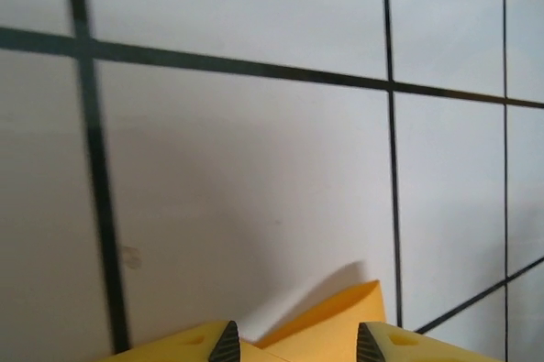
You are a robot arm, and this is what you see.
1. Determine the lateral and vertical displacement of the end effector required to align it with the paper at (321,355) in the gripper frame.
0.8 cm right / 2.1 cm down
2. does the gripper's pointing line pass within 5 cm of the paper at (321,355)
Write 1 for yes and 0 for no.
1
